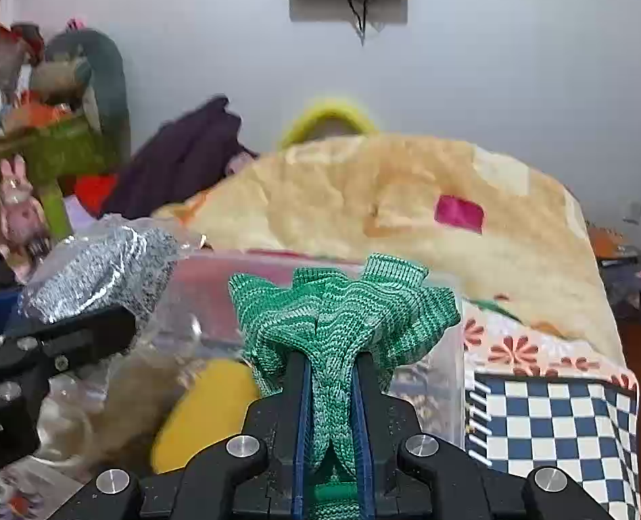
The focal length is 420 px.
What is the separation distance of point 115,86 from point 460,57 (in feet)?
4.404

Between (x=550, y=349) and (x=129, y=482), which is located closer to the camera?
(x=129, y=482)

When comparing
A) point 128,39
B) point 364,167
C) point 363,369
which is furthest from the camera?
point 128,39

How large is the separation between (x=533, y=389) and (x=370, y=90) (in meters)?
1.378

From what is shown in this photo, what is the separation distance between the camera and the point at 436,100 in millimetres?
1388

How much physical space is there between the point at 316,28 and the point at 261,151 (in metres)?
0.544

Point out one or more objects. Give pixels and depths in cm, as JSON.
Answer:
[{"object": "beige blanket", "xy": [403, 208], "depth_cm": 68.2}, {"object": "patterned checkered bedcover", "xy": [552, 425], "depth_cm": 20.7}, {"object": "bunched green knit cloth", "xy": [342, 310], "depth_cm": 13.5}]

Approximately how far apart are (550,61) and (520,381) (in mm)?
1418

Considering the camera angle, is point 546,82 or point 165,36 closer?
point 546,82

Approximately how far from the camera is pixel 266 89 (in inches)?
58.92

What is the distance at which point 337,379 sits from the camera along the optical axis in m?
0.112

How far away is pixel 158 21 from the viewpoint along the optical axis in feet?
4.614

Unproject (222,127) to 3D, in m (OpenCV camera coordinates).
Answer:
(-0.233, -0.313, 0.940)

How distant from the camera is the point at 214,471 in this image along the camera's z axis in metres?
0.069

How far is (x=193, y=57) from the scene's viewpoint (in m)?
1.469

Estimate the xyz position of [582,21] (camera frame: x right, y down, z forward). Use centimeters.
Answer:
(92.1, -84.6, 108.3)

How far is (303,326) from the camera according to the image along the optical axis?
0.128 metres

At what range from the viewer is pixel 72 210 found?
1.053m
